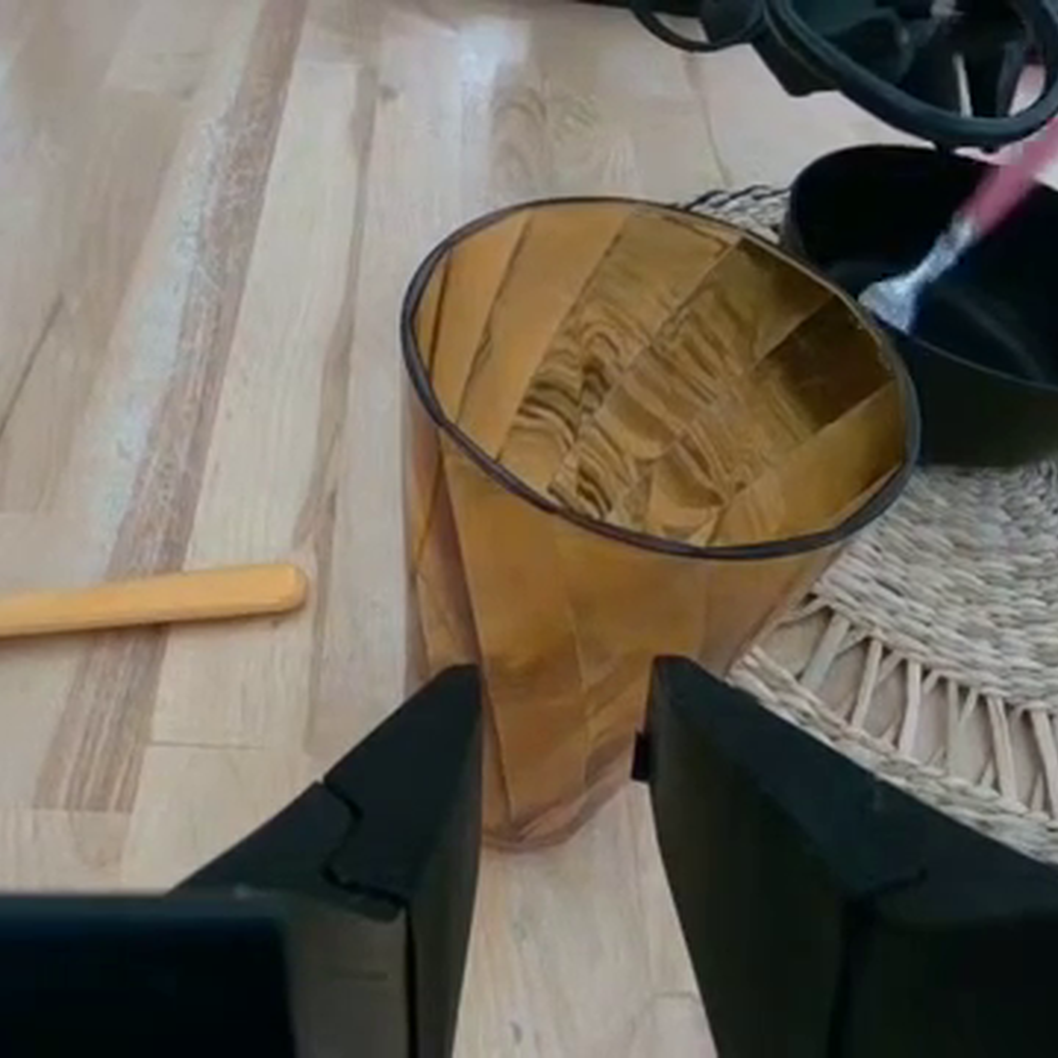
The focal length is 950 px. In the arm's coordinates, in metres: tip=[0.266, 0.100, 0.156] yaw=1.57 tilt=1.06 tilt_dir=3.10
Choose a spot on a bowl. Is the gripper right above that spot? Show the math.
Bowl: pixel (1018, 336)
Going straight down, the gripper lands at: (454, 1029)
Gap right in the image ≈ 0.250 m
Gap up in the image ≈ 0.286 m
Image right, in the arm's axes = (cos(yaw), sin(yaw)) = (cos(1.57), sin(1.57)) = (0.001, 1.000)
Image up, in the arm's axes = (-sin(yaw), cos(yaw)) = (-1.000, 0.001)
Move = gap right * image right + gap up * image up = 0.250 * (0.001, 1.000) + 0.286 * (-1.000, 0.001) = (-0.286, 0.250) m
New position = tip + move = (0.266, 0.100) + (-0.286, 0.250) = (-0.020, 0.350) m
Length of the move = sqrt((-0.286)^2 + 0.250^2) = 0.380 m
Lined up (within 0.02 m)? 0.380 >= 0.02, so no
